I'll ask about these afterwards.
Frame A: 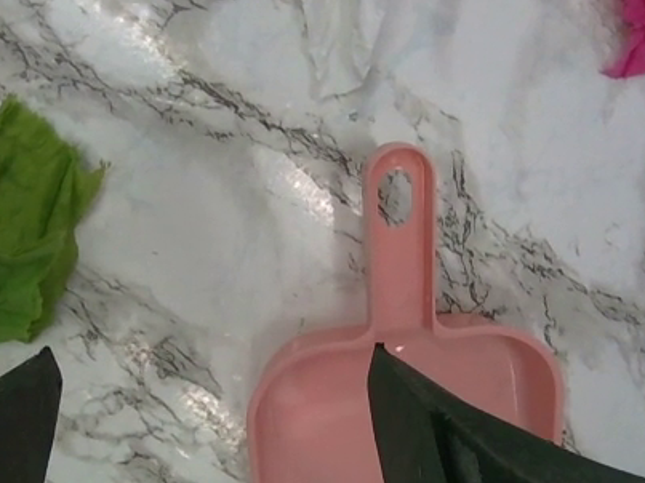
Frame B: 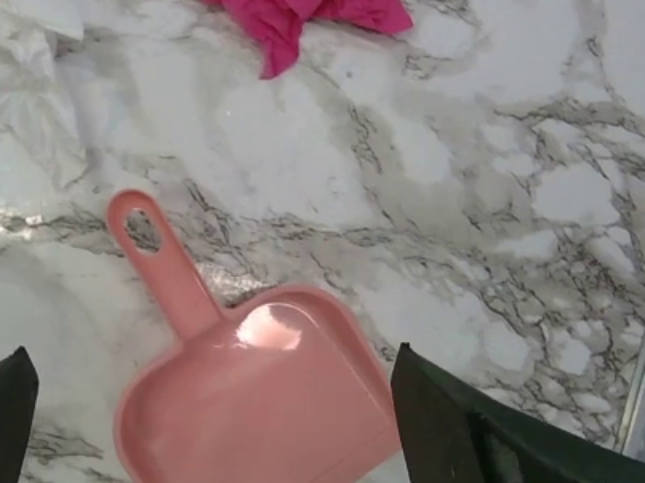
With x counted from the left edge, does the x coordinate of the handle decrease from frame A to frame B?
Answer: yes
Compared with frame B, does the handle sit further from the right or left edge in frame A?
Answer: left
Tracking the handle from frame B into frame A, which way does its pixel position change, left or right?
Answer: right
